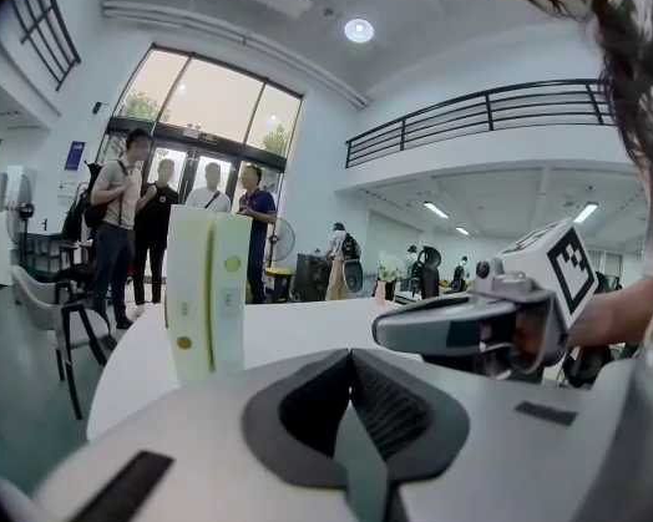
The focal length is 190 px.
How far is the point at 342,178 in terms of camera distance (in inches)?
151.03

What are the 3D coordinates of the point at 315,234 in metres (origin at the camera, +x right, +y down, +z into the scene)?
(-0.228, -0.553, 3.929)

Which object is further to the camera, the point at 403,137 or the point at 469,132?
the point at 403,137

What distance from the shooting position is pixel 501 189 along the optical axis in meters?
2.401

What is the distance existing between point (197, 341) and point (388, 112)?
4508 millimetres

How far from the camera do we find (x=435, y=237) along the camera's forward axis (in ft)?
19.917

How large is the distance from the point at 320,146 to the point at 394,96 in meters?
1.921

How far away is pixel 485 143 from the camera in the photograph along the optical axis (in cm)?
159.7

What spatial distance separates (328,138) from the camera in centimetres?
371.6

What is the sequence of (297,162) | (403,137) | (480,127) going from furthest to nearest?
(297,162)
(403,137)
(480,127)

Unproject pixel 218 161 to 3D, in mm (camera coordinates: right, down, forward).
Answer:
(-1937, -1739, 2879)

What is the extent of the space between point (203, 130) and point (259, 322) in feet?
12.273

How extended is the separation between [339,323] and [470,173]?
324.5 centimetres

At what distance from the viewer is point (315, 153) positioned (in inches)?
143.22

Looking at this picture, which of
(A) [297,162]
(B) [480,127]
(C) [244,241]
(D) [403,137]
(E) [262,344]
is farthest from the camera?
(A) [297,162]

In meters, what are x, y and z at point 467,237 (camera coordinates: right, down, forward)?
(4.664, -0.782, 5.168)

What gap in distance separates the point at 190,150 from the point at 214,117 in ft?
2.516

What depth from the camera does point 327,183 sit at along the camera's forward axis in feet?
12.743

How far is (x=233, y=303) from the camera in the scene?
31.9 centimetres

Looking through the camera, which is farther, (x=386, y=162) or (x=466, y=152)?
(x=386, y=162)

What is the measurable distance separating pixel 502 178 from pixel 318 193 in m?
3.442

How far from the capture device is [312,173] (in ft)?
12.062

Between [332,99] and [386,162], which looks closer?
[386,162]
